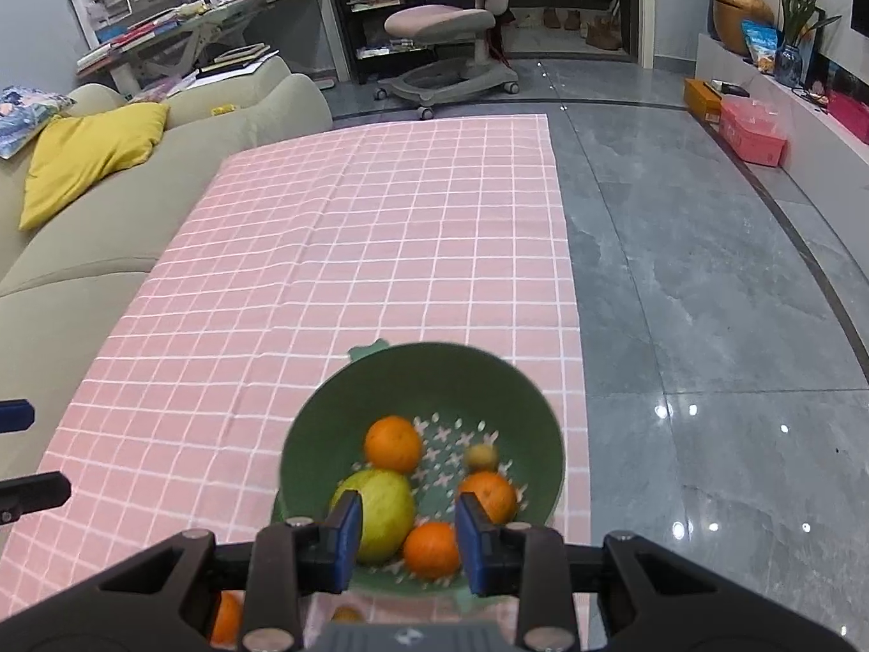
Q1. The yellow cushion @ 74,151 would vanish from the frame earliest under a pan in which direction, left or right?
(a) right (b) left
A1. (a) right

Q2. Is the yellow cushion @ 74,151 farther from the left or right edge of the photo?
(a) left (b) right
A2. (b) right

